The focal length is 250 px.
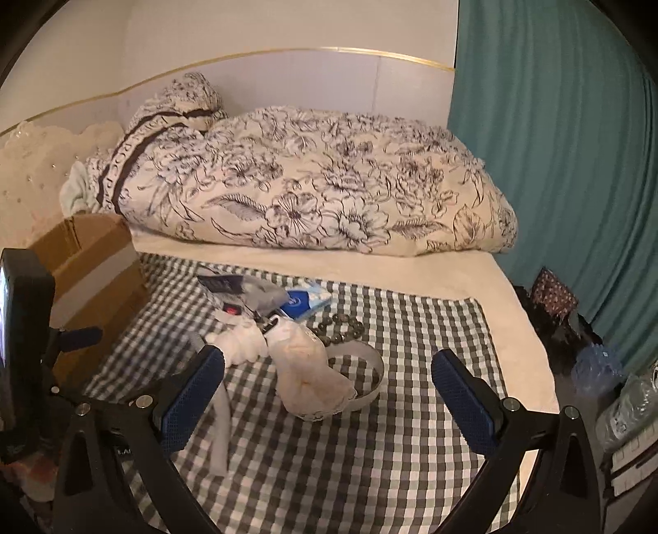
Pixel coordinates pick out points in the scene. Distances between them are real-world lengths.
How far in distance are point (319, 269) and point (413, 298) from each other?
168 millimetres

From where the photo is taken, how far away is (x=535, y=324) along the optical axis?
1.11m

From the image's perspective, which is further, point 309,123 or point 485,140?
point 485,140

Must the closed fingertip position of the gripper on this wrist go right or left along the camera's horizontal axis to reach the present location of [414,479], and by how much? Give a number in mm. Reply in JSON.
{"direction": "right", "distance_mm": 81}

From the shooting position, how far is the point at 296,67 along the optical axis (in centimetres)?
84.4

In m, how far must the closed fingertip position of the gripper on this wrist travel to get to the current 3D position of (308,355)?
0.11

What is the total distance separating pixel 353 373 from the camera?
281mm

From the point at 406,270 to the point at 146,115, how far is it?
2.713ft

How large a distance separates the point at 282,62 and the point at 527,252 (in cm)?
165.0

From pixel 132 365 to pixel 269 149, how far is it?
0.51 m

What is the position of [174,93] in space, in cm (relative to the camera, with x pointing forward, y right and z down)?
(63.1, -57.8, -68.4)

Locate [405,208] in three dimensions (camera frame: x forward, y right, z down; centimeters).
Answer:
(46.4, 14.9, -13.1)

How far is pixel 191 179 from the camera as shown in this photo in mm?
446

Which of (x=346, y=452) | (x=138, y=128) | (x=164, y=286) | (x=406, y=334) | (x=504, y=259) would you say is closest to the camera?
(x=346, y=452)

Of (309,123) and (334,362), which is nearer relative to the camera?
(334,362)

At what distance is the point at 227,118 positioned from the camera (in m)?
0.76

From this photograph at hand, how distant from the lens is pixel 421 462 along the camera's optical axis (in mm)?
187

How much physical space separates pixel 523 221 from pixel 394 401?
1349mm

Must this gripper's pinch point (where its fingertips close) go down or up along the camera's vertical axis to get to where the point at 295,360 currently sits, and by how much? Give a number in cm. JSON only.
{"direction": "down", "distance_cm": 4.0}

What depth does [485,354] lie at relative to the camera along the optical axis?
0.919 feet

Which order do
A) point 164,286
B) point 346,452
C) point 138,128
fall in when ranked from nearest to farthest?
point 346,452
point 164,286
point 138,128

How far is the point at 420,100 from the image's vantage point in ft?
2.75

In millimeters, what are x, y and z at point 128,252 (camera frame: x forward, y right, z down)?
(280, -287, -34)

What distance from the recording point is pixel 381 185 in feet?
1.55

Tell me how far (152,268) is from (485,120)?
133.2cm

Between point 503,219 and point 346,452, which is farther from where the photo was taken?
point 503,219

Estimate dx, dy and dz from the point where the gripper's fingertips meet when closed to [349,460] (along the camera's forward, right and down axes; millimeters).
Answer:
(65, 19, 138)
